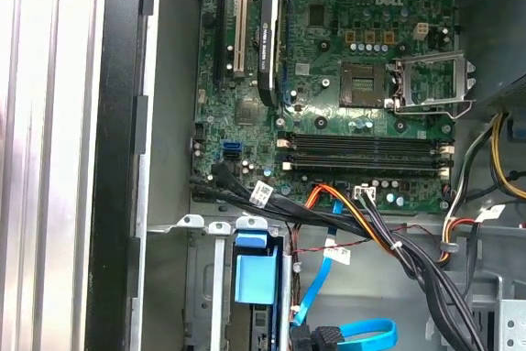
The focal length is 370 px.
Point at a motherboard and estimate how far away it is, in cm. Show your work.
Pixel: (306, 57)
Edge pixels: (197, 87), (453, 97)
Size in the image = sqrt((453 - 197)**2 + (97 - 87)**2) = 256 px
Real size ~ 23.9 cm
Distance = focal length * real size / size in the image = 370 * 23.9 / 256 = 34.5 cm
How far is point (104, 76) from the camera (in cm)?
18.9
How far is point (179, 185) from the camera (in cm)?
30.2
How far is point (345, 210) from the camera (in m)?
0.303
